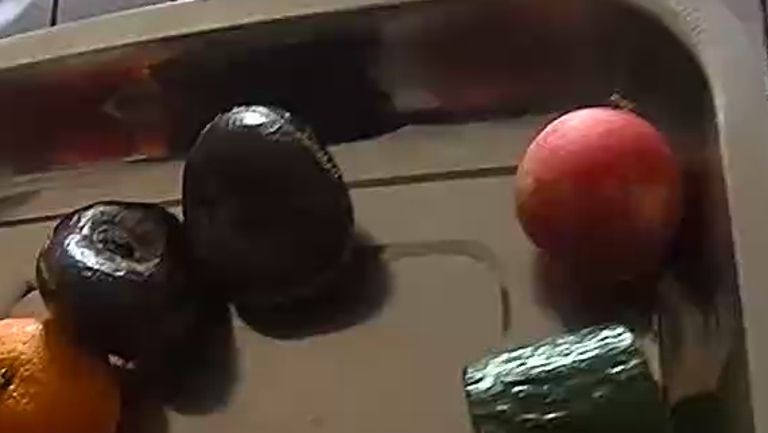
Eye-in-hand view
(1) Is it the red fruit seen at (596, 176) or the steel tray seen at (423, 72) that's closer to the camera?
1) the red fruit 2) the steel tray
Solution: 1
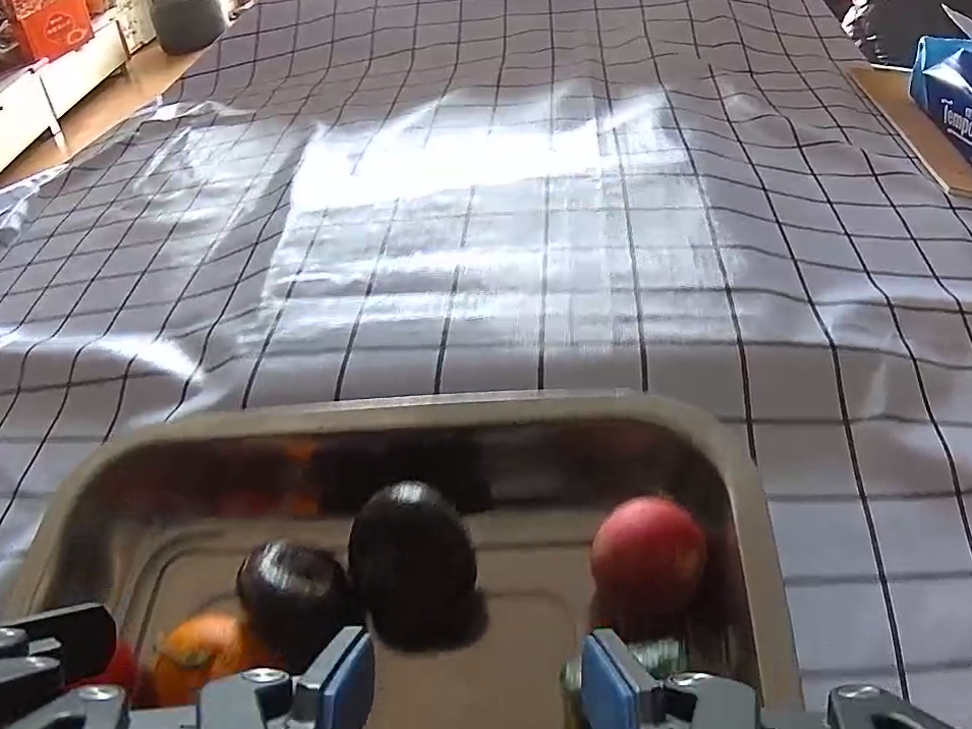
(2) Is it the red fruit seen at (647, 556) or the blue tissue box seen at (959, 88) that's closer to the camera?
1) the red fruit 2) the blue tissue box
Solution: 1
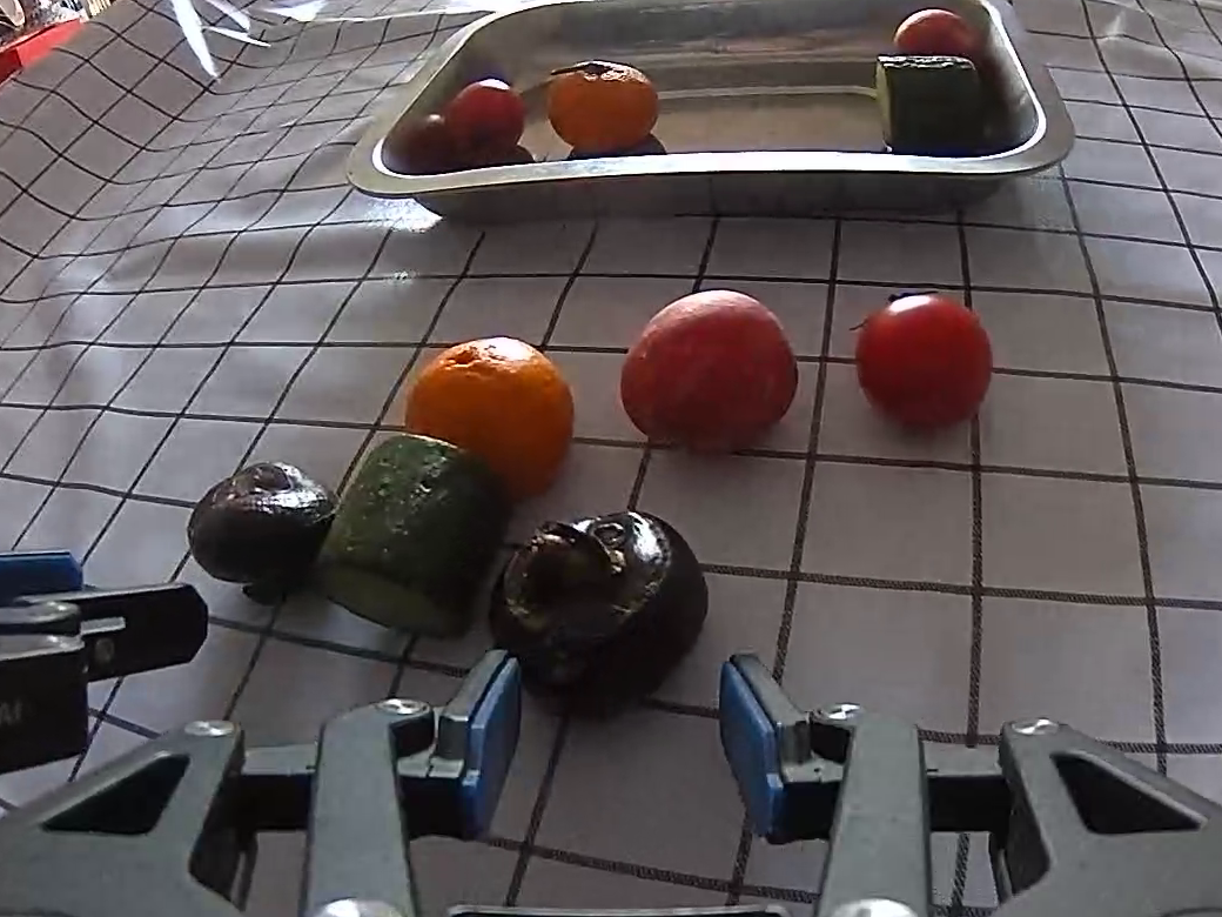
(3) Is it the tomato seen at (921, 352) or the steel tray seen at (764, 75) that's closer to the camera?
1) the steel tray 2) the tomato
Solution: 2
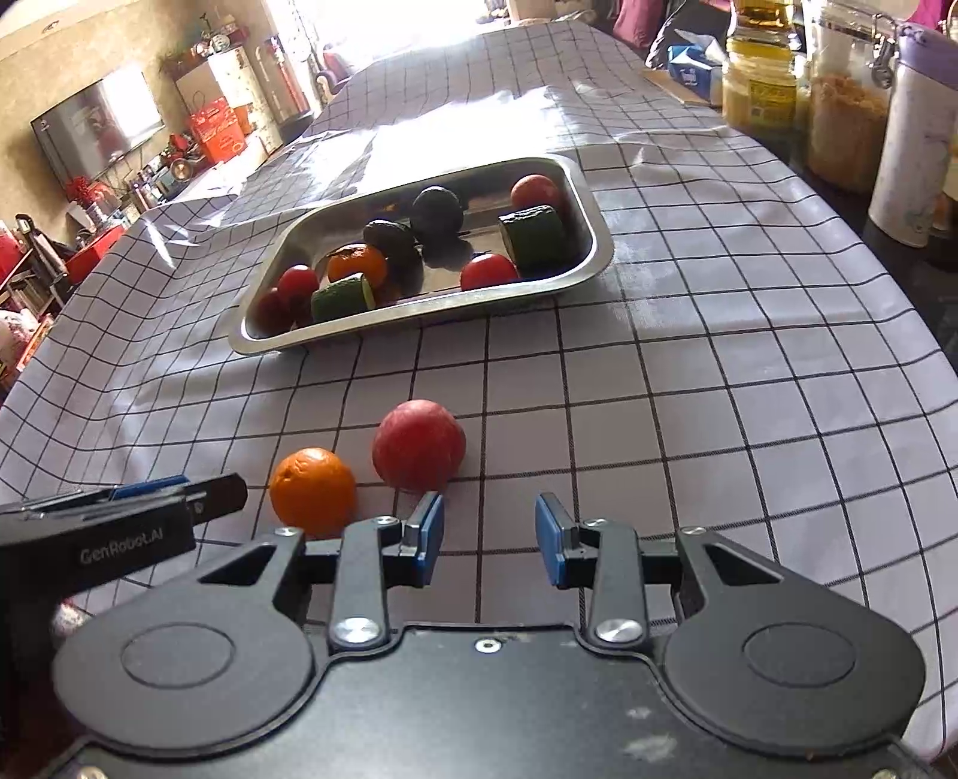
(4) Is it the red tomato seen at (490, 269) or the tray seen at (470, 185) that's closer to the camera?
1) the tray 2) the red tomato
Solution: 2
